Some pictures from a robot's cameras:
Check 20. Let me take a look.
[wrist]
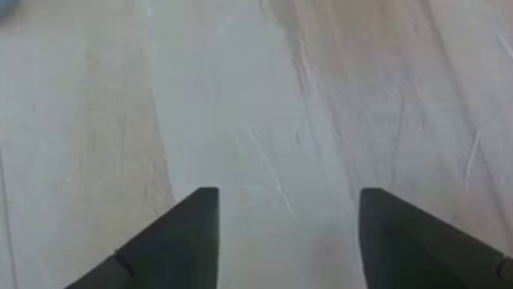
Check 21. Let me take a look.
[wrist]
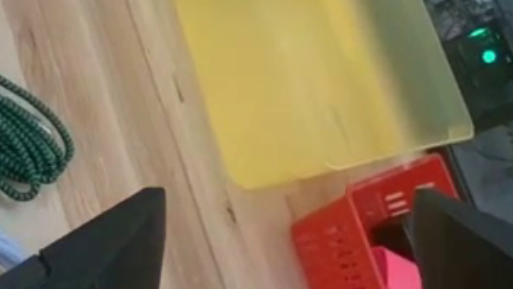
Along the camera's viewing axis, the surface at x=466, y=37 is 2.693m out.
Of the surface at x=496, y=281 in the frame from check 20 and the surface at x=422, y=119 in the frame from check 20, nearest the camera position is the surface at x=496, y=281 in the frame from check 20.
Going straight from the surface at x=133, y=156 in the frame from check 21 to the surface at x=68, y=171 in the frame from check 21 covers 0.038m.
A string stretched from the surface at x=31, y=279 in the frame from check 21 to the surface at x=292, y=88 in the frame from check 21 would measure 0.230m.
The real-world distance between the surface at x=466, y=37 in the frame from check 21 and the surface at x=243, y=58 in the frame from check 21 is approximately 2.646m.
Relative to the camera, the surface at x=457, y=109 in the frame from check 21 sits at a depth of 0.471m.
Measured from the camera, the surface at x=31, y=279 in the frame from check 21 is 0.067m away.
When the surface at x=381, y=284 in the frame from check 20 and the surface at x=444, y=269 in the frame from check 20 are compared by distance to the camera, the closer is the surface at x=444, y=269 in the frame from check 20.
